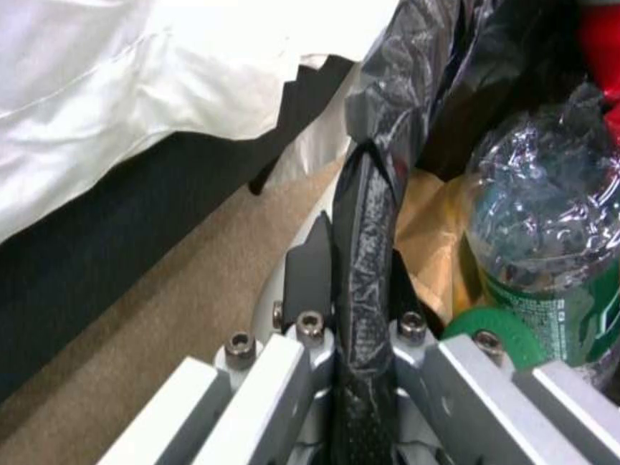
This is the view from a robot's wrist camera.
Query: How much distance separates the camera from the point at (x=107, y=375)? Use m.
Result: I'd say 0.453 m.
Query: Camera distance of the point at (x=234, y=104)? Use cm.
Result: 19.8 cm, roughly.
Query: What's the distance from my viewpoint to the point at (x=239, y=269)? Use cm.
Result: The depth is 61.0 cm.
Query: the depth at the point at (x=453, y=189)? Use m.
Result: It's about 0.179 m away.
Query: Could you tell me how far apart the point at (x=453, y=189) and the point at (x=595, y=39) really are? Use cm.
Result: That's roughly 7.0 cm.
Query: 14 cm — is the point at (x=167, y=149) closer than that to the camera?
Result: No.
